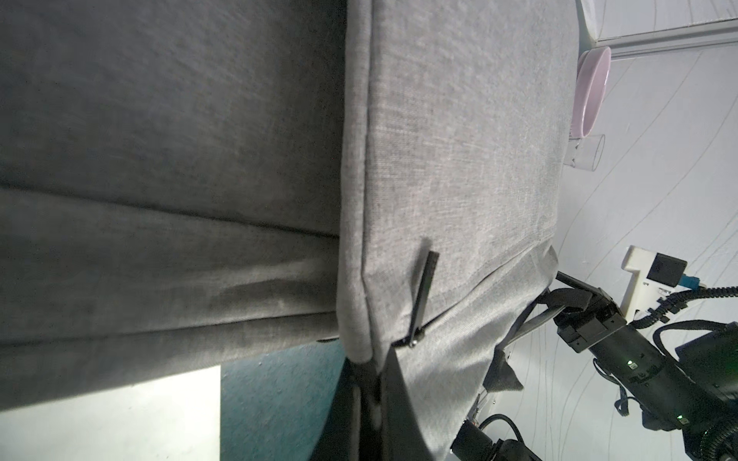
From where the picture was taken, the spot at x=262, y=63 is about 0.080 metres away.
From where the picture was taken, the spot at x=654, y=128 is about 0.559 metres away.
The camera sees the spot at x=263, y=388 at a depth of 0.172 metres.
